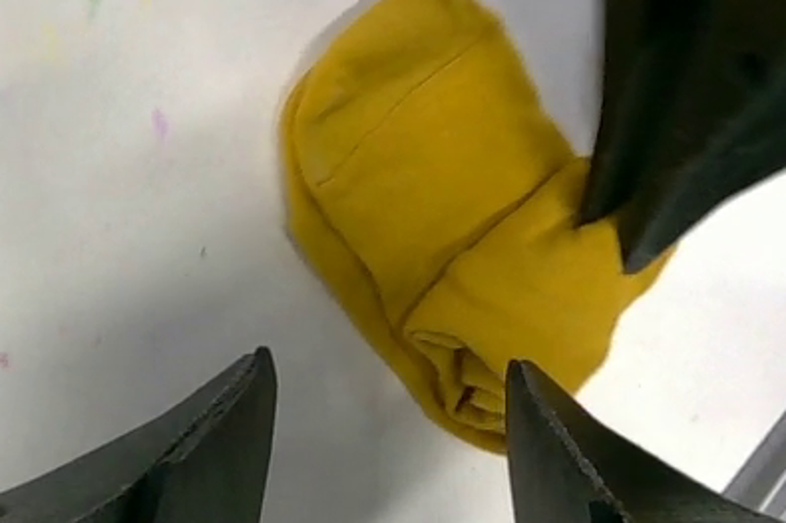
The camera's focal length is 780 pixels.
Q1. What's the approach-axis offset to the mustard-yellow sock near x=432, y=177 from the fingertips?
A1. 66 mm in the pointing direction.

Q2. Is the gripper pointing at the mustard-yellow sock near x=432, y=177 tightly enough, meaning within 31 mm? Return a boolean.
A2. true

